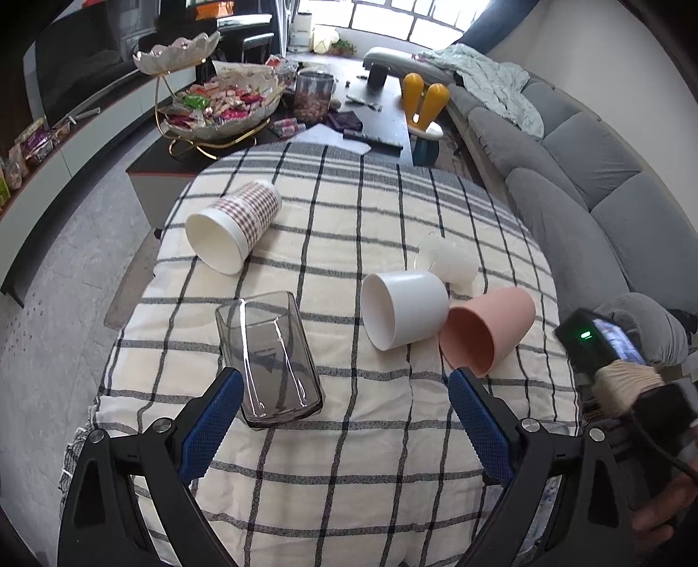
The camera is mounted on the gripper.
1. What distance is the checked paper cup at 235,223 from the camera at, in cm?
Roughly 22.0 centimetres.
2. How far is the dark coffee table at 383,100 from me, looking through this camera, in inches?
Close to 33.8 inches.
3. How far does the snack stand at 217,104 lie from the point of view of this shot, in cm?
44.6 centimetres from the camera.
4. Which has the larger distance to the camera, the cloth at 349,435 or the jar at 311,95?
The farther one is the jar.
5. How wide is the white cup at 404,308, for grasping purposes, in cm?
About 8.7 centimetres across.
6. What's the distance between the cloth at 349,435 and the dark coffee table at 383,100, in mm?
It comes to 1127 millimetres.
